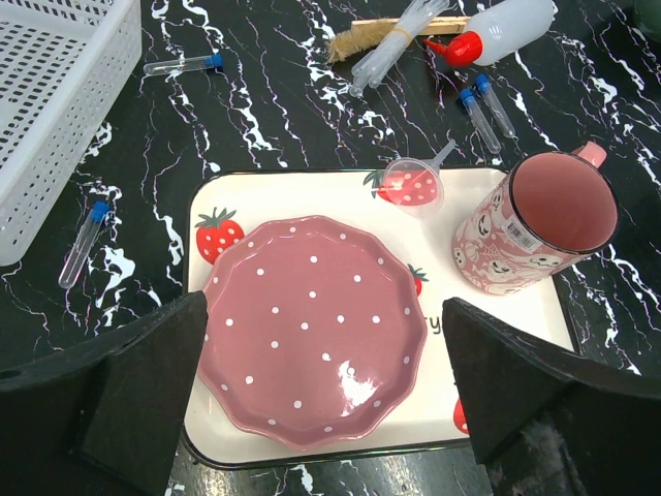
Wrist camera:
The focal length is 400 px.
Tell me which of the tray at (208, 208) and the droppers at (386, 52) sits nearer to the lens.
tray
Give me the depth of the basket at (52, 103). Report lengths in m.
0.305
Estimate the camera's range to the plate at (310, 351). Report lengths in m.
0.343
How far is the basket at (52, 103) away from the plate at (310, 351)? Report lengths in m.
0.282
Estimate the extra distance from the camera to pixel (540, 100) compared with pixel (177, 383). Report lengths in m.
0.375
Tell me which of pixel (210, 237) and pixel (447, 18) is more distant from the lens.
pixel (447, 18)
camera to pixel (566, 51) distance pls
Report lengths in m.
0.529
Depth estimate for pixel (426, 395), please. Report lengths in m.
0.346
